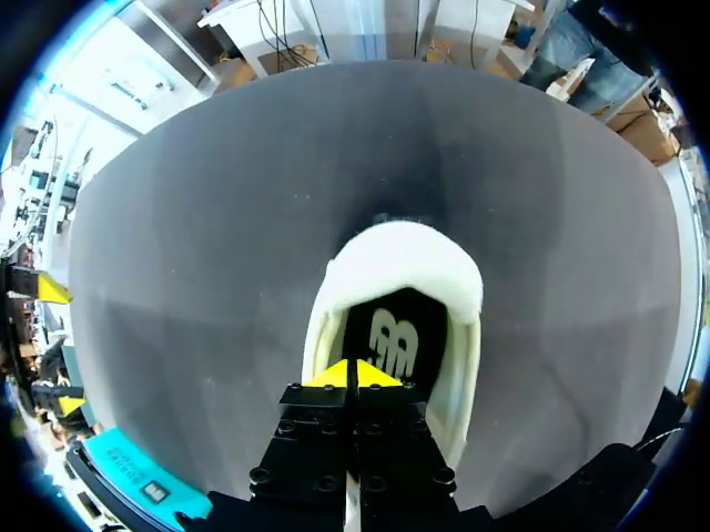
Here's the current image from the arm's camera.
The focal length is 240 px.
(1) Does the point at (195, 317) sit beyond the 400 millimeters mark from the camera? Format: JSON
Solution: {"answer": false}
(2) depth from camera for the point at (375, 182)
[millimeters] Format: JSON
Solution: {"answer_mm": 179}
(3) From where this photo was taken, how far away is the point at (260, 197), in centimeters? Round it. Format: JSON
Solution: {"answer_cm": 19}
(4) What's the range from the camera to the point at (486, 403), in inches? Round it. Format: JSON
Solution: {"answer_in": 6}
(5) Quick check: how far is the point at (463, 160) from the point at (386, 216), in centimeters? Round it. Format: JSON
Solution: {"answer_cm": 9}
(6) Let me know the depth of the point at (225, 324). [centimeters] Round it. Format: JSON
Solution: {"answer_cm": 19}
